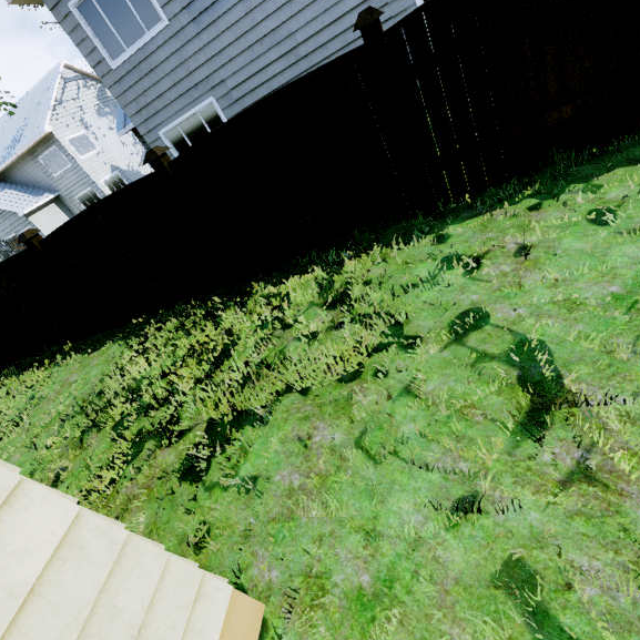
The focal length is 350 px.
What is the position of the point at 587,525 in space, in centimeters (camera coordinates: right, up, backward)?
(127, -97, -171)

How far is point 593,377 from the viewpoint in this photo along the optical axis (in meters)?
2.18

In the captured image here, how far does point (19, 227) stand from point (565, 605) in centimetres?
3203

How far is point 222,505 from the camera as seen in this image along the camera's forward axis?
2789mm

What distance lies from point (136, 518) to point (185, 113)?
961cm

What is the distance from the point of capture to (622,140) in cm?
379

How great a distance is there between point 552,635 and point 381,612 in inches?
29.8

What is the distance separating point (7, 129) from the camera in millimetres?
25433

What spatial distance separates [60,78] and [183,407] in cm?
3082

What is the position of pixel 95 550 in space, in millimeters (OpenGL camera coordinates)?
(-866, -892, -1383)

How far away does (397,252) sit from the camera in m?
4.28

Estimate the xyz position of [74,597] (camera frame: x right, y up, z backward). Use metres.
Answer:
(-0.88, -1.00, -1.29)

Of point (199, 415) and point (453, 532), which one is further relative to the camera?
point (199, 415)

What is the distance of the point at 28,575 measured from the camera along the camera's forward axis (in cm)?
119

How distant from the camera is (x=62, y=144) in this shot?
2269 cm

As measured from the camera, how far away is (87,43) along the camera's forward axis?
8477 millimetres

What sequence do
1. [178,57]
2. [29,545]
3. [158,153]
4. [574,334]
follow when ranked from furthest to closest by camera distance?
[178,57] → [158,153] → [574,334] → [29,545]

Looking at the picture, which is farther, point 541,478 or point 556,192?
point 556,192

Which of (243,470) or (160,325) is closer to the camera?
(243,470)

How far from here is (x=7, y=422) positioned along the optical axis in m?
6.27

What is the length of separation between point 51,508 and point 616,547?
7.67 ft

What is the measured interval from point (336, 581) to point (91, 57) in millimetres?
11901

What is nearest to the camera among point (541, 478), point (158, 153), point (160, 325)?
point (541, 478)
